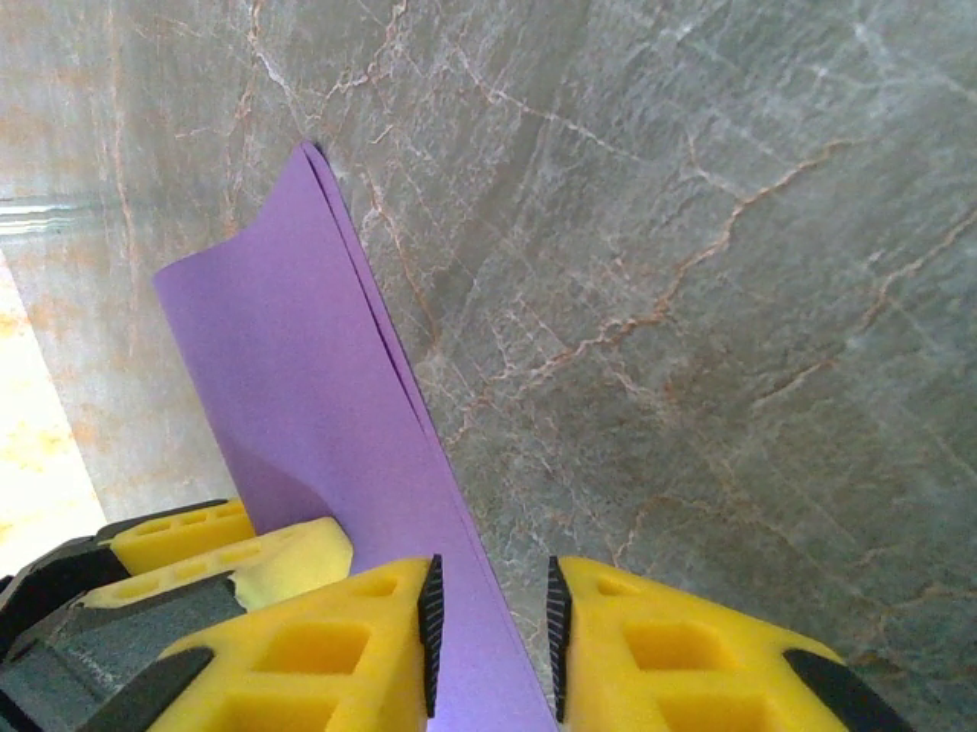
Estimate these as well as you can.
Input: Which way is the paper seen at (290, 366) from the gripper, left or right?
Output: left
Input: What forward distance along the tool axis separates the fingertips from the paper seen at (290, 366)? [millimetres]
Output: 86
